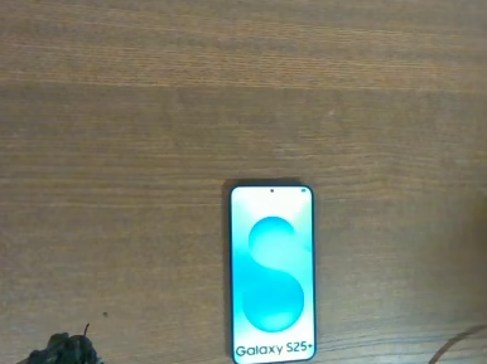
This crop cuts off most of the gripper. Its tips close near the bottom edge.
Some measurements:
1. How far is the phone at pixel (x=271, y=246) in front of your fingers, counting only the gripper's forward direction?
24.4 centimetres
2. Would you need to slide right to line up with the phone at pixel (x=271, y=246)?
no
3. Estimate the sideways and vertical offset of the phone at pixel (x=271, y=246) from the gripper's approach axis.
left 2.4 centimetres and down 11.0 centimetres
